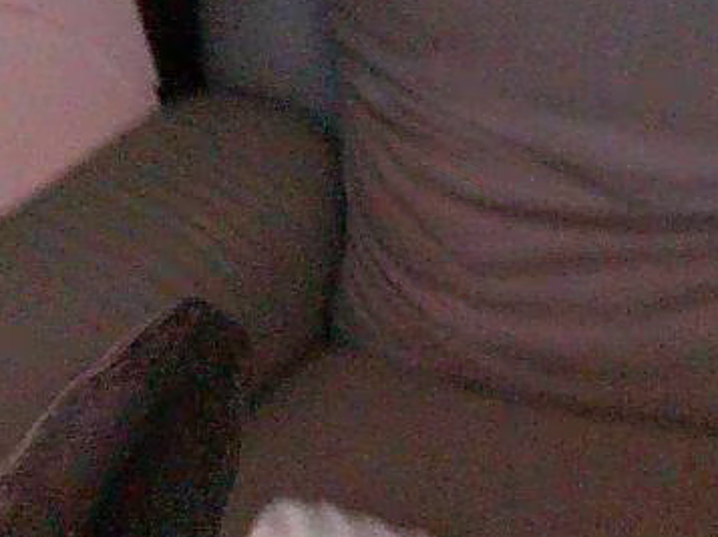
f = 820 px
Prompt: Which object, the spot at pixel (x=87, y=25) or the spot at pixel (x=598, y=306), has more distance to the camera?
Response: spot at pixel (x=87, y=25)

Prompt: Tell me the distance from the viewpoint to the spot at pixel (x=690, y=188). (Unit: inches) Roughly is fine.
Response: 19

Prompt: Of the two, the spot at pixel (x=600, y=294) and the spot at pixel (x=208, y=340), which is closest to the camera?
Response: spot at pixel (x=208, y=340)

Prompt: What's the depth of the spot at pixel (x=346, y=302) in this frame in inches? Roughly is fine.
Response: 25

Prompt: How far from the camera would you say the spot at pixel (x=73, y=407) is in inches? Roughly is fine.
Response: 3

